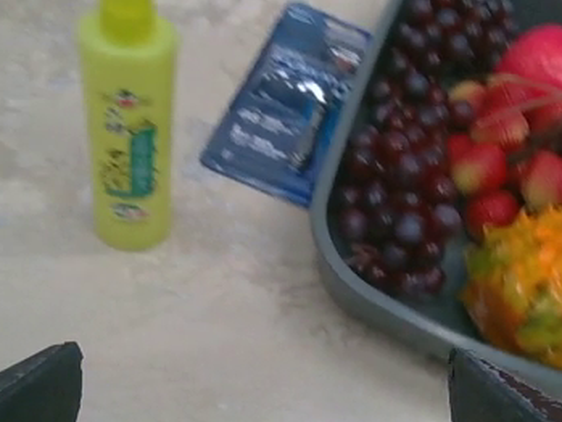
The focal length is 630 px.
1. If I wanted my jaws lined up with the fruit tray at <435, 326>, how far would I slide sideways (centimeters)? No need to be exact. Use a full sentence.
Measured sideways from the fingers, the position of the fruit tray at <435, 326> is 9 centimeters right.
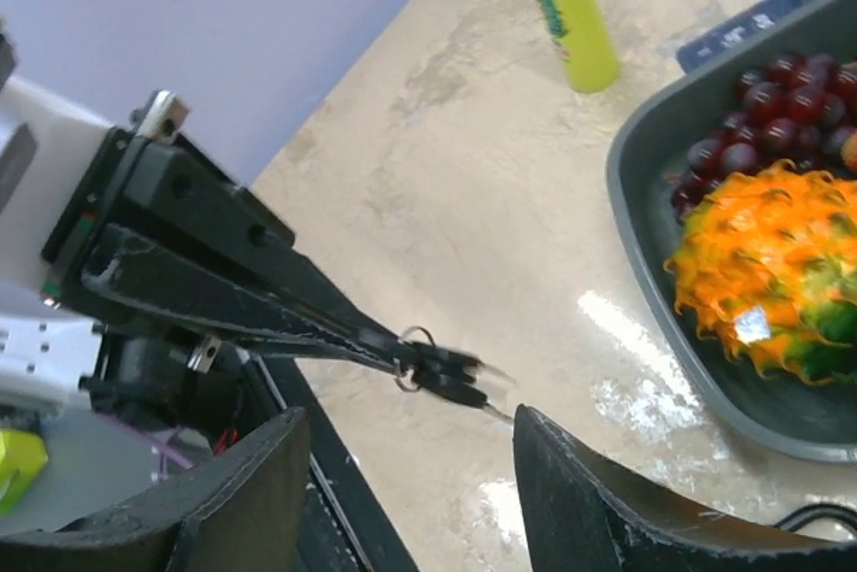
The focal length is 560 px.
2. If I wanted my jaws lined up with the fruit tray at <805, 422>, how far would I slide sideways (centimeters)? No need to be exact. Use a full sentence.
Measured sideways from the fingers, the position of the fruit tray at <805, 422> is 22 centimeters right.
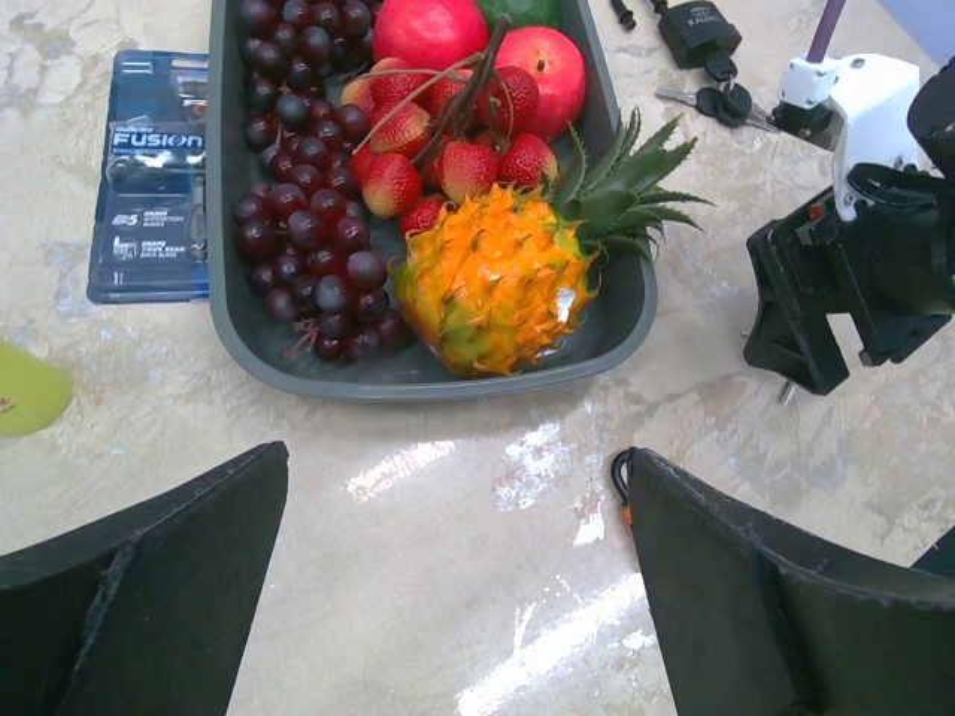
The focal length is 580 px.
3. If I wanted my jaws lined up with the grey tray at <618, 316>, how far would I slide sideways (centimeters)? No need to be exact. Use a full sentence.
Measured sideways from the fingers, the position of the grey tray at <618, 316> is 9 centimeters right.
